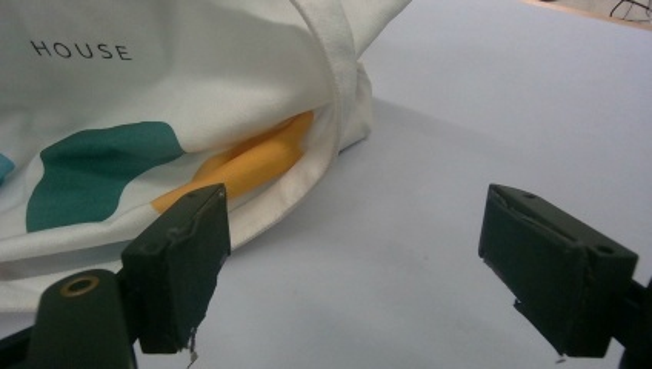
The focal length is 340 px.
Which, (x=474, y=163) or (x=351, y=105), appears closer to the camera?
(x=351, y=105)

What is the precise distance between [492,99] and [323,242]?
183 mm

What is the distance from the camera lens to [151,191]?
8.01 inches

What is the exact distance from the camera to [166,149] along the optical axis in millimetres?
184

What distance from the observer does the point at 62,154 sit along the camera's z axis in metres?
0.205

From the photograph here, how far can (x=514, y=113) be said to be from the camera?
255mm

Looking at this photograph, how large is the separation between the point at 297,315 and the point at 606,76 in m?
0.319

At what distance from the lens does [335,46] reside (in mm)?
135

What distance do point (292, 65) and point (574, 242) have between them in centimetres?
13.6

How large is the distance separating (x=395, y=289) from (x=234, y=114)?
0.123 m

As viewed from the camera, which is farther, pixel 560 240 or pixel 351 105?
pixel 351 105

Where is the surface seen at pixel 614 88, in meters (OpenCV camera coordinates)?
(0.237, -0.079, 0.272)

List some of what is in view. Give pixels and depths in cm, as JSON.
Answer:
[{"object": "bag", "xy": [154, 99], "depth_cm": 20.1}]

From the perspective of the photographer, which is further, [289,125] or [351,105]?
[289,125]

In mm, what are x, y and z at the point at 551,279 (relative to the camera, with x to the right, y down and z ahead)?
(48, 20, 71)

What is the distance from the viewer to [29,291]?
0.169 meters

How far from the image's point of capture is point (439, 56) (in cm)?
29.6

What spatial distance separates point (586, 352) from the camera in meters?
0.067
